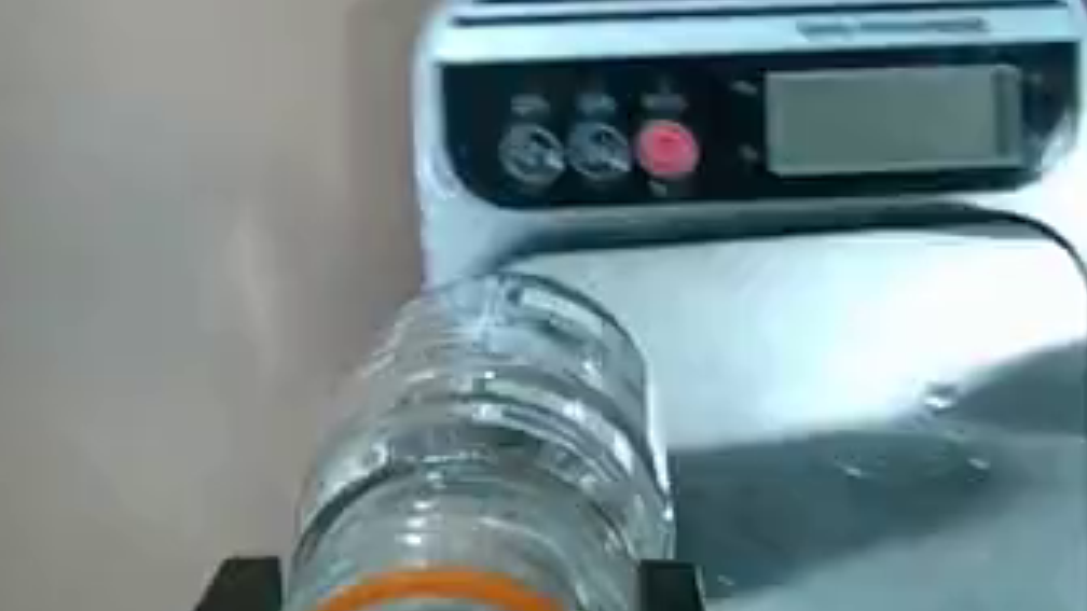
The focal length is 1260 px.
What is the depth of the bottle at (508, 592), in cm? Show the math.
Physical size ≈ 3.9 cm
Edges: (286, 566), (640, 608)
Apparent size = √((640 − 286)² + (608 − 566)²) = 356 px
Distance = focal length × physical size ÷ apparent size = 1260 × 3.9 ÷ 356 = 13.8 cm
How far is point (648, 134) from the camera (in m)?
0.27
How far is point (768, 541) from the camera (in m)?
0.28
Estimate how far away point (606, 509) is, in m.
0.15
